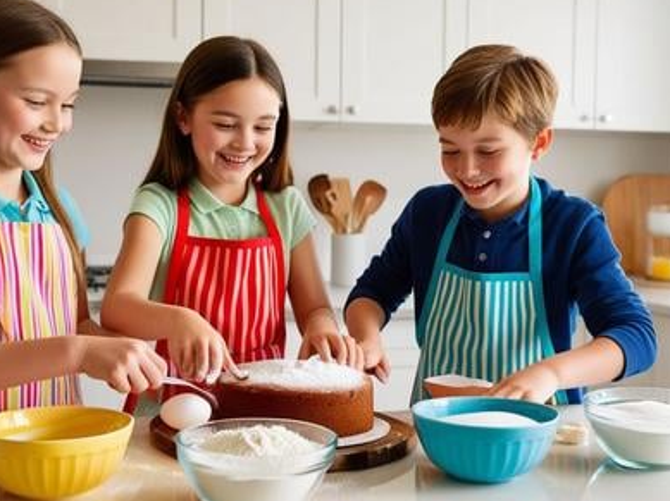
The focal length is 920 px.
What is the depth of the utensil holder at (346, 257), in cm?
285.9
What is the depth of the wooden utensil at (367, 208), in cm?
293.2
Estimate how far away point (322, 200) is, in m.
2.91
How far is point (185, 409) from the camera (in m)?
0.99
